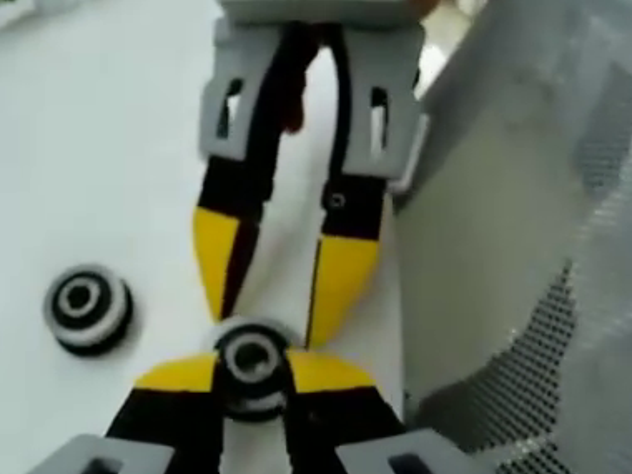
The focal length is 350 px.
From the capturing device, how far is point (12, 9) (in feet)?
1.851

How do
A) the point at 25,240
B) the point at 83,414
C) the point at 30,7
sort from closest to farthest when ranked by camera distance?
the point at 83,414
the point at 25,240
the point at 30,7

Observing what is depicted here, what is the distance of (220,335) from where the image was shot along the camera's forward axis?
0.441ft

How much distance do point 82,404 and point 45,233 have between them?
110 mm

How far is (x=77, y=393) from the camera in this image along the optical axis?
0.121 metres

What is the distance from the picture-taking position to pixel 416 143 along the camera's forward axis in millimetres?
124

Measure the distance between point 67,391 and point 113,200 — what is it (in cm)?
12.1

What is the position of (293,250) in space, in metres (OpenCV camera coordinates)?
(-0.012, 0.007, 0.187)

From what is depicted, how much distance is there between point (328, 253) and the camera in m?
0.127

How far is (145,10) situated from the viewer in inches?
17.26

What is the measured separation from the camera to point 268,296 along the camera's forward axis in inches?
6.62

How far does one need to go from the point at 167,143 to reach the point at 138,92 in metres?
0.093

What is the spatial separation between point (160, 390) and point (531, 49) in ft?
0.785

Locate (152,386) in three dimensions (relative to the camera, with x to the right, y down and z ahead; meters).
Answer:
(-0.040, 0.041, 0.079)

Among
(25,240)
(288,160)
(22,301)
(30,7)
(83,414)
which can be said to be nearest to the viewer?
(83,414)

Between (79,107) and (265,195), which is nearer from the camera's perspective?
(265,195)

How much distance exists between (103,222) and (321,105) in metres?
0.191

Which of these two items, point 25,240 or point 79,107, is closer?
point 25,240

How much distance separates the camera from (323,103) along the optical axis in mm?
280

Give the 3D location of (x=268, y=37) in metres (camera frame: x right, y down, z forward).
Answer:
(-0.017, -0.080, 0.126)

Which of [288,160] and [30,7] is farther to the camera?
[30,7]

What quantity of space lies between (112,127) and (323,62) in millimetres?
219

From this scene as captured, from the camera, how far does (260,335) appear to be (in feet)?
0.442
